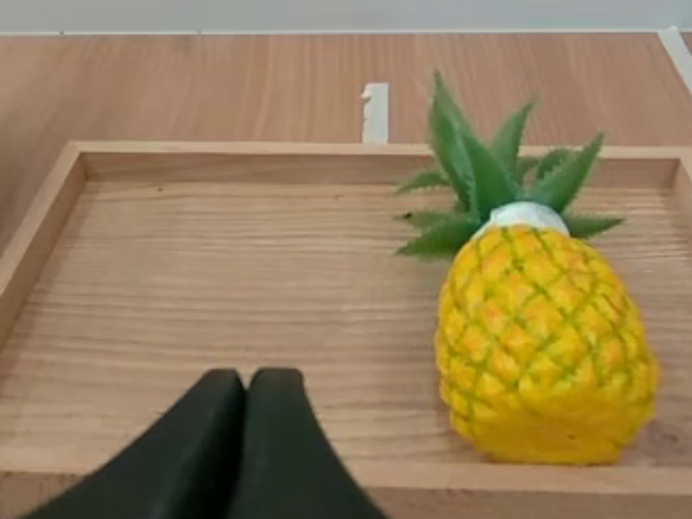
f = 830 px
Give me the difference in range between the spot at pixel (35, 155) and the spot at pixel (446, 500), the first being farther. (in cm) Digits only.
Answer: 15.9
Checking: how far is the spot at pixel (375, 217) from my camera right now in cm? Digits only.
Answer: 32.8
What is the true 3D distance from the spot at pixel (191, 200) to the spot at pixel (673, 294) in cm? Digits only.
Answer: 18.7
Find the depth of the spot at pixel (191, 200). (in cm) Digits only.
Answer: 33.9
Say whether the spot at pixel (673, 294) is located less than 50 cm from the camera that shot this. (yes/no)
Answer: Yes.
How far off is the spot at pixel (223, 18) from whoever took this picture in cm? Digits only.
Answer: 46.6
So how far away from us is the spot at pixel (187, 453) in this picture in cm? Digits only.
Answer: 8.6
